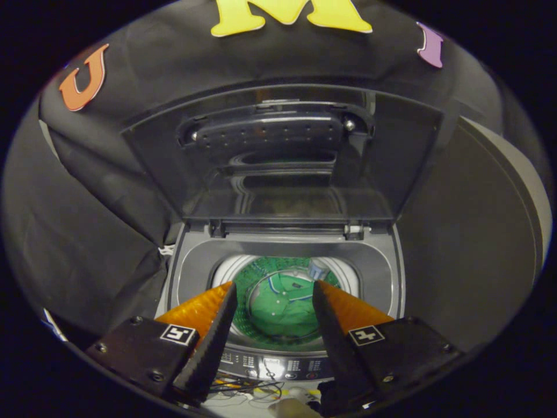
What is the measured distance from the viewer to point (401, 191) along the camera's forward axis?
18.2cm

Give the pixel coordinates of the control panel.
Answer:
[277,366]

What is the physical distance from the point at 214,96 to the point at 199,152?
7.2 centimetres

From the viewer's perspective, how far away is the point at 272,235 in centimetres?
24.7

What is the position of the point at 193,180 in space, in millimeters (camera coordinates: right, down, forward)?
(-102, -39, 207)

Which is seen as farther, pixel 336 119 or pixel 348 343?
pixel 336 119

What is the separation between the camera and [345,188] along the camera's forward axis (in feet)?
0.639

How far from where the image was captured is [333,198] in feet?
0.679

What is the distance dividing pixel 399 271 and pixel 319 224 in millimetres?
132

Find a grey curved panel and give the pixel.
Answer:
(517,191)

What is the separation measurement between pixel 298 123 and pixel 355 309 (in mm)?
165

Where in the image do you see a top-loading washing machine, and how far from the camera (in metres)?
[192,264], 0.243 metres

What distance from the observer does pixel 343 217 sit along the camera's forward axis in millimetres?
229

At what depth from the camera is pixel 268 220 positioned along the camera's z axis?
0.249m

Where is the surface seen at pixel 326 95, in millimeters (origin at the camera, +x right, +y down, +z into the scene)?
(38, -103, 118)

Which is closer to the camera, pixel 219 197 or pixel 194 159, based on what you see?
pixel 194 159

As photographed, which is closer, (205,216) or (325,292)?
(325,292)

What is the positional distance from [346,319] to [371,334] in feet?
0.083

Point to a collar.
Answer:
(299, 294)

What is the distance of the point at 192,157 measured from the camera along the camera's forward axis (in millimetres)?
179

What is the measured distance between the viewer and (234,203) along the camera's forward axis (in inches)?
9.06
